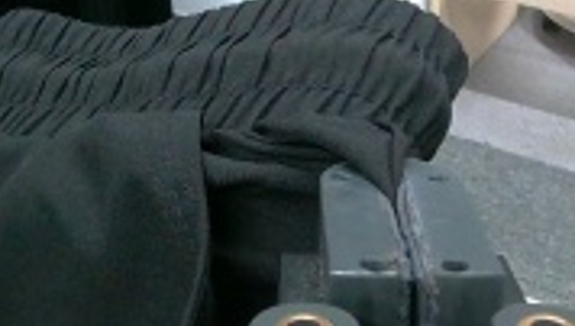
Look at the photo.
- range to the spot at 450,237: 8.7cm
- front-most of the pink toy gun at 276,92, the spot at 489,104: no pink toy gun in view
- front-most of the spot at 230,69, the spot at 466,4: the spot at 230,69
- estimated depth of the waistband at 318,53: 15.2cm
